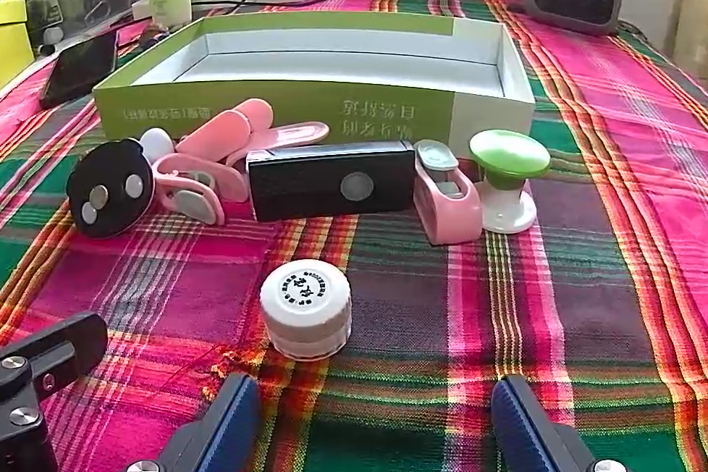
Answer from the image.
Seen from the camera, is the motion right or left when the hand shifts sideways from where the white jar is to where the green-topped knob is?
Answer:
right
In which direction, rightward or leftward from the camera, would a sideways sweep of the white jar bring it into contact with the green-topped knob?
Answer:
rightward
